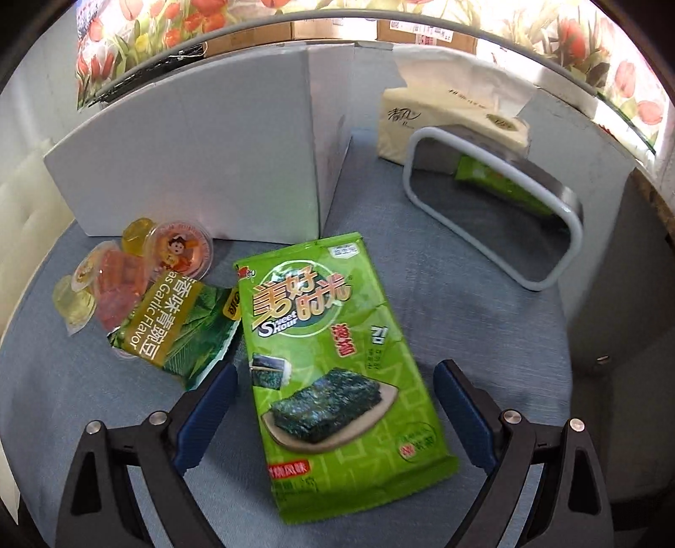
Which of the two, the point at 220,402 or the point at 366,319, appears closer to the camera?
the point at 220,402

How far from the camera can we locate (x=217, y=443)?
0.101 metres

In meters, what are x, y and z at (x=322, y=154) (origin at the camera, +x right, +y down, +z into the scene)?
(-0.006, -0.077, 0.132)

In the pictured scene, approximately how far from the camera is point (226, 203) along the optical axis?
5.71 inches

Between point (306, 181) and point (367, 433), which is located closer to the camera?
point (367, 433)

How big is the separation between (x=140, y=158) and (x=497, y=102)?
0.932ft

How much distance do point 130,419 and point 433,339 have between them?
0.180 m

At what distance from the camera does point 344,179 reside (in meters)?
0.215

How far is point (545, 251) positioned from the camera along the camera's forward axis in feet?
0.391

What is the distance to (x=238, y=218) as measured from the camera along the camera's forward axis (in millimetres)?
155

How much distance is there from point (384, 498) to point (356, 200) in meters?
0.196

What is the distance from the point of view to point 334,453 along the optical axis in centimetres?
8.5

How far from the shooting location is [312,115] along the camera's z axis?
9.9 centimetres

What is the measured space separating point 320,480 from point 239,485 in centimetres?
4.4

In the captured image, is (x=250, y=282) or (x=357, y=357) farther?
(x=250, y=282)

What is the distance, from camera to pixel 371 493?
77mm

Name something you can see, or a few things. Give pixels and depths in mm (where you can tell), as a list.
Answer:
- cream tissue pack [447,122]
- smaller green-pea packet [177,329]: 115 mm

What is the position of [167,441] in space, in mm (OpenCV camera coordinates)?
(-53, 48, 60)
